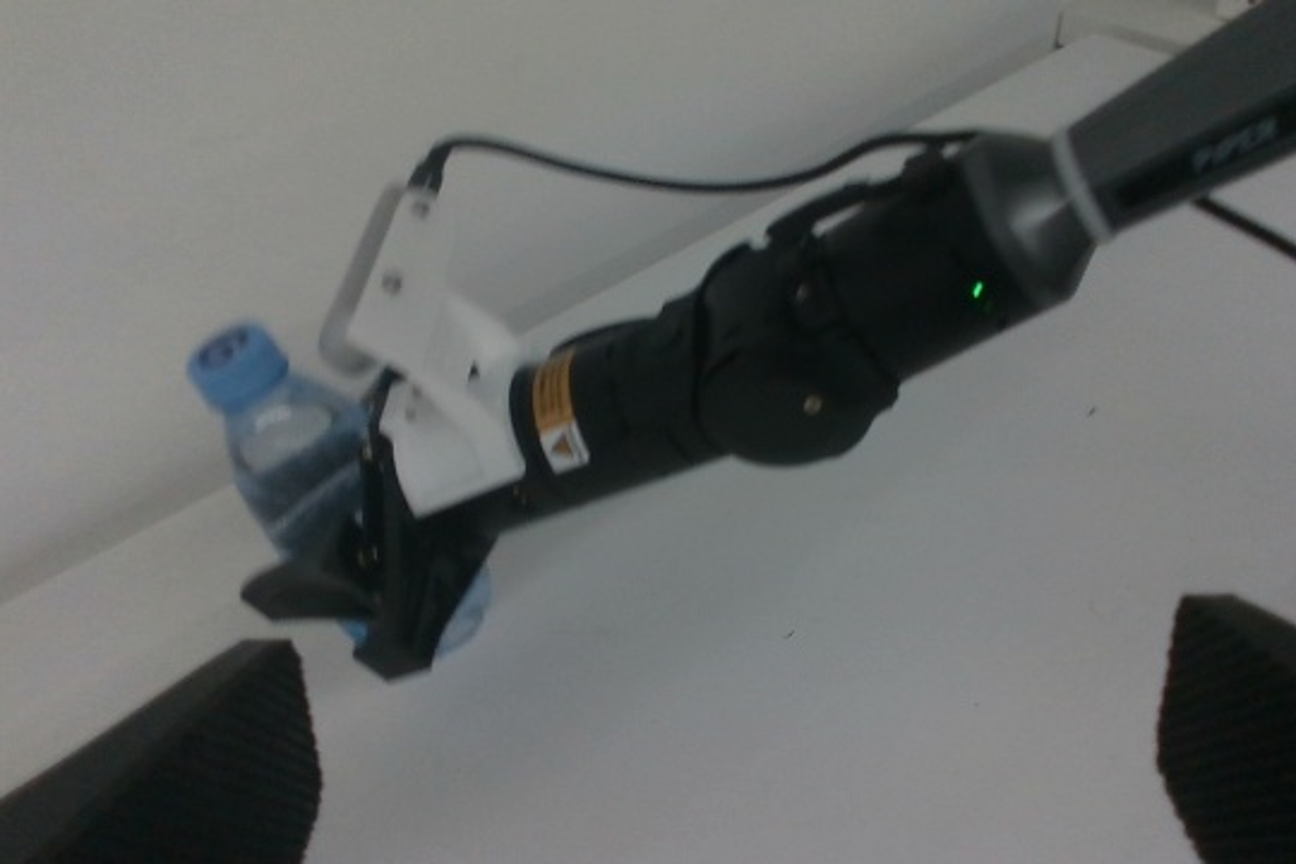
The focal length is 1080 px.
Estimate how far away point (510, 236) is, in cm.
71.3
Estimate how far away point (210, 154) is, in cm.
56.4
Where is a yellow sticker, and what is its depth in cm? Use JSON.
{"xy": [553, 411], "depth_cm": 37.9}
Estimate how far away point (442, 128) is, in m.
0.641
